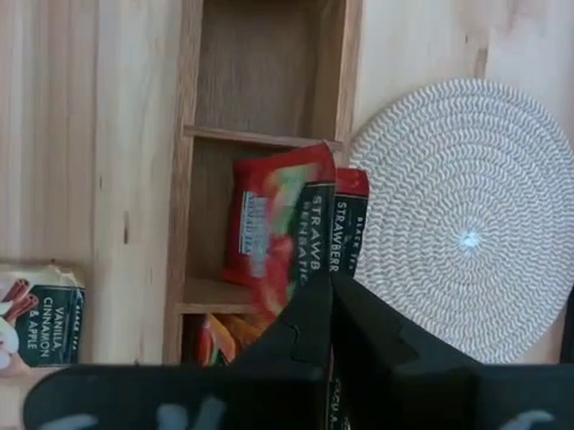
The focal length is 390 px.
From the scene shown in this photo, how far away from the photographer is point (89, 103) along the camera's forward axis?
0.648 ft

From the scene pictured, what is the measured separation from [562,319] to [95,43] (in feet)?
1.175

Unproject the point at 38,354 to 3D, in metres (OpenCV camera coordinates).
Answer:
(-0.127, 0.072, 0.199)

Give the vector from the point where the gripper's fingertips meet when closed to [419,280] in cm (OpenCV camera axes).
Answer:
(7.2, 2.2, 13.6)

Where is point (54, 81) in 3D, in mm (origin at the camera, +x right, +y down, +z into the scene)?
(-115, -66, 193)

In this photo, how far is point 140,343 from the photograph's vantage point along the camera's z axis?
21.6 centimetres

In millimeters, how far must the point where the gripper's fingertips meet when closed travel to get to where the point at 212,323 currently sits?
83

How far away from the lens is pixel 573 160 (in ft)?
0.866

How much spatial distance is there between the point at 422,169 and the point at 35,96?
0.704ft

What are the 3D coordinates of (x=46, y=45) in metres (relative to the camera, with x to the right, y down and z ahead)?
(-0.118, -0.083, 0.190)

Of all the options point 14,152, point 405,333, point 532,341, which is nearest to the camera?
point 405,333

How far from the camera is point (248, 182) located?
199 mm

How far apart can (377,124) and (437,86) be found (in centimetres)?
4.6

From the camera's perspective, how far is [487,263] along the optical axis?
0.256 meters

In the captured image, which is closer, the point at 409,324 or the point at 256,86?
the point at 409,324

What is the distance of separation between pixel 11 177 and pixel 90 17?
8.9 centimetres

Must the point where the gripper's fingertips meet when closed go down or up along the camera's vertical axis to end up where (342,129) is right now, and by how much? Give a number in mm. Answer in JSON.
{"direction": "up", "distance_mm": 59}

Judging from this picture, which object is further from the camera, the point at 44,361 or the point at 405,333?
the point at 44,361

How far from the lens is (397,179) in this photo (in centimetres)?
23.4

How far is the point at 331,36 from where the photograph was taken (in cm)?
19.2

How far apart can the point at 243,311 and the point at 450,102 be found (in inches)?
6.93

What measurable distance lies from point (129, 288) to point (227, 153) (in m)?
0.091

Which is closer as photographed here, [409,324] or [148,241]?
[409,324]

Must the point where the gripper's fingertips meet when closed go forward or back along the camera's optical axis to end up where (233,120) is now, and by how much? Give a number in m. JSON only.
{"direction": "forward", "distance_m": 0.101}

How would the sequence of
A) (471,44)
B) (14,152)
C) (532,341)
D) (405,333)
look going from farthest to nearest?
(532,341)
(471,44)
(14,152)
(405,333)

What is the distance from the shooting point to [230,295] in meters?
0.186

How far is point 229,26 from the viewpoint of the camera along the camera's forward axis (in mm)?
205
